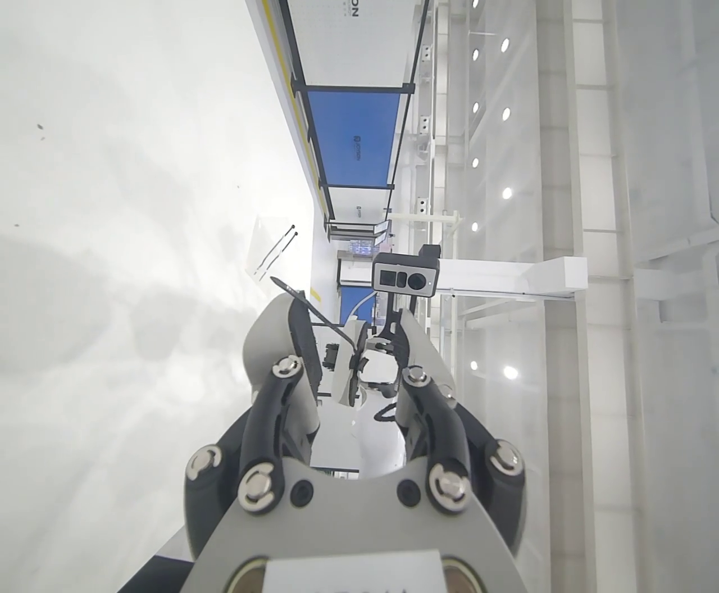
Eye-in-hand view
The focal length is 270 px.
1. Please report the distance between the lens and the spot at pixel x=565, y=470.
10.7ft.
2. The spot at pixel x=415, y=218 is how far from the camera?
16.8ft.
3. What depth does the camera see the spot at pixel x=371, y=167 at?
9.2ft.
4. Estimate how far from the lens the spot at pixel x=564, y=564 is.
9.6ft.
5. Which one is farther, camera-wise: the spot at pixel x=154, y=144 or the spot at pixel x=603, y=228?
The spot at pixel x=603, y=228.
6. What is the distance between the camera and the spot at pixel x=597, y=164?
10.3ft.
